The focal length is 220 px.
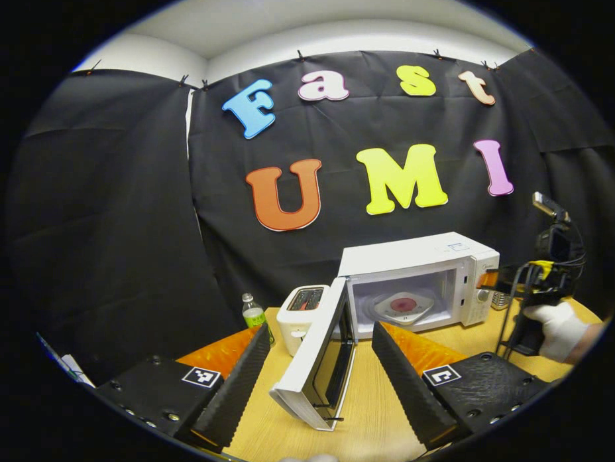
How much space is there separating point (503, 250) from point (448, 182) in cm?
46.7

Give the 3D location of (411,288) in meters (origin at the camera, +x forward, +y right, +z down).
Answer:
(0.600, 0.331, 0.211)

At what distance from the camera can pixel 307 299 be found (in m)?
0.529

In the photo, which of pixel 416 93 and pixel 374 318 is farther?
pixel 416 93

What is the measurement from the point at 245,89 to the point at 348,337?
1.150 m

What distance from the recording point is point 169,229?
676 mm

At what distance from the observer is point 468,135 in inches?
25.16

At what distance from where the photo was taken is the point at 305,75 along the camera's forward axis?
28.21 inches

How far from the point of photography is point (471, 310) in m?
0.385

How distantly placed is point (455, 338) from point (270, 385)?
1.591 ft

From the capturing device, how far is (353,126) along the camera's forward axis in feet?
2.419

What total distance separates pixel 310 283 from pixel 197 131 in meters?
0.910

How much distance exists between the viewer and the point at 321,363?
0.226m

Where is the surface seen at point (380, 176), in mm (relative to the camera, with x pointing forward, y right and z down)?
(754, 278, -241)

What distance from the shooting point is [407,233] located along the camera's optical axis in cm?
76.0

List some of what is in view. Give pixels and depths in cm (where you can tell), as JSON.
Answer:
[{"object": "white toaster", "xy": [301, 310], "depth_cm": 47.3}, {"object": "pale wooden table", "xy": [366, 416]}, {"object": "white box-shaped microwave oven", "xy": [420, 277]}, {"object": "small green-labelled plastic bottle", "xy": [252, 314], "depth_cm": 49.2}]

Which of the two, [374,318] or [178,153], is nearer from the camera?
[374,318]
